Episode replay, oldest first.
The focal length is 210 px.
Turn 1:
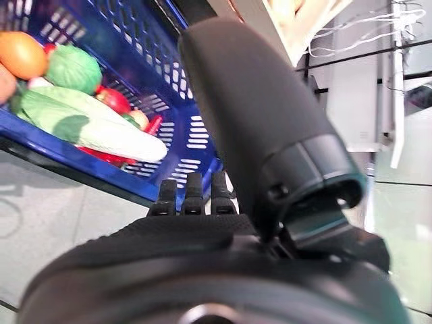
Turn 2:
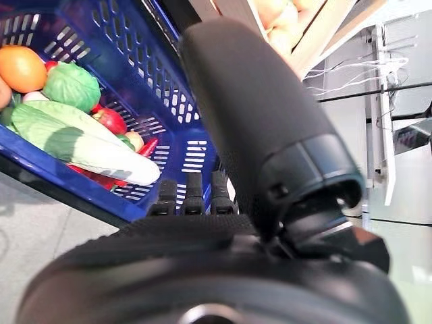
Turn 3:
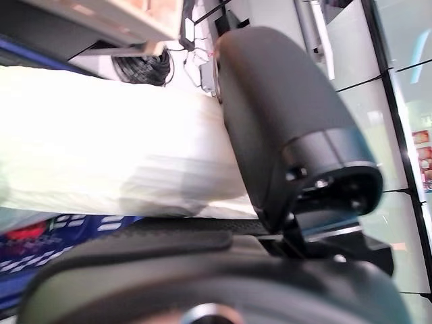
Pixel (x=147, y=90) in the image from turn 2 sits forty-six centimetres from the camera.
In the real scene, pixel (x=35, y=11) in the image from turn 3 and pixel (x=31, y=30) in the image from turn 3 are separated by six centimetres, point to point.
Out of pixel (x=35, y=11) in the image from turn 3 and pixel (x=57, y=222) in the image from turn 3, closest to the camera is pixel (x=35, y=11) in the image from turn 3.
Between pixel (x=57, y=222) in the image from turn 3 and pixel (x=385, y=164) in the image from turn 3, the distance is two hundred eight centimetres.
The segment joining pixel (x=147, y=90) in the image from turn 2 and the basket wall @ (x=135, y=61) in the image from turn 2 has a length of seven centimetres.
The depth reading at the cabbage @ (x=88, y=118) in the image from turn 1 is forty centimetres.
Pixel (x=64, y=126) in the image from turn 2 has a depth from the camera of thirty-eight centimetres.
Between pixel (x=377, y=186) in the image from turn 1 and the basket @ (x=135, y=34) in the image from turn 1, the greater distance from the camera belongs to pixel (x=377, y=186) in the image from turn 1.
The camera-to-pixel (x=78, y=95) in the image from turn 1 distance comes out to forty-one centimetres.
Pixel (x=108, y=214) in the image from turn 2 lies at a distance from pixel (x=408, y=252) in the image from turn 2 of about two hundred seven centimetres.
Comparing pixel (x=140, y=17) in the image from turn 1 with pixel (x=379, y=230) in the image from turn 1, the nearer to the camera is pixel (x=140, y=17) in the image from turn 1.
